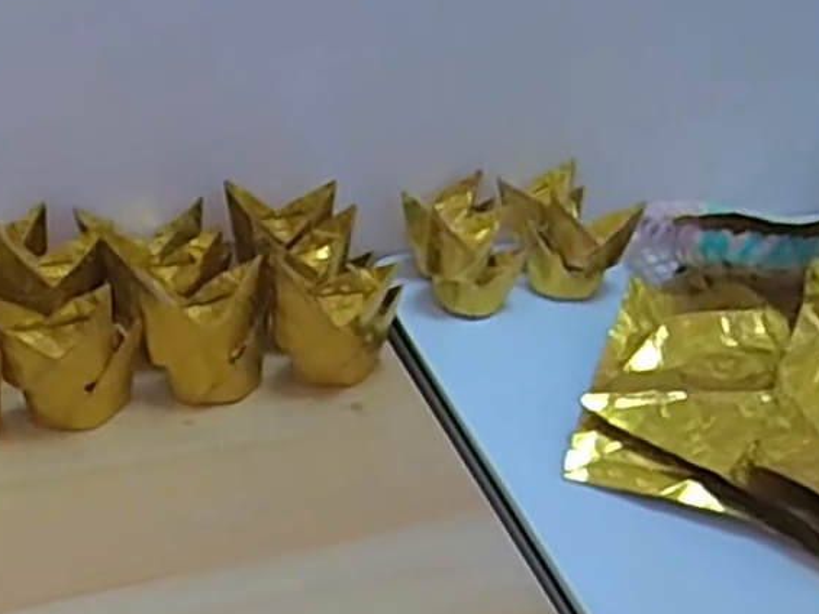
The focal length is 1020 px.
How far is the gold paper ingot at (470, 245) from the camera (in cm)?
55.6
